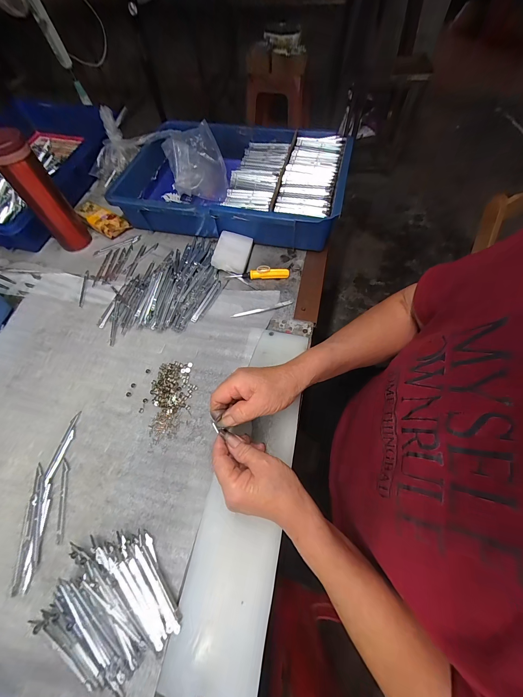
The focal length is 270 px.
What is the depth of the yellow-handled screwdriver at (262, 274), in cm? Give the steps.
Edge pixels: (228, 275), (289, 274)
Actual size across the view ≈ 11.2 cm
Size in pixels = √((289 − 228)² + (275 − 274)²) = 61 px
Depth = focal length × actual size / size in pixels = 270 × 11.2 / 61 = 49.6 cm
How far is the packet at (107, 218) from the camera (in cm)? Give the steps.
Edge pixels: (78, 206), (125, 232)
Actual size across the view ≈ 11.2 cm
Size in pixels = √((125 − 78)² + (232 − 206)²) = 54 px
Depth = focal length × actual size / size in pixels = 270 × 11.2 / 54 = 56.0 cm
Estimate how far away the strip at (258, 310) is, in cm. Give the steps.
Edge pixels: (231, 317), (292, 302)
Actual size across the view ≈ 10.7 cm
Size in pixels = √((292 − 231)² + (317 − 302)²) = 63 px
Depth = focal length × actual size / size in pixels = 270 × 10.7 / 63 = 45.9 cm
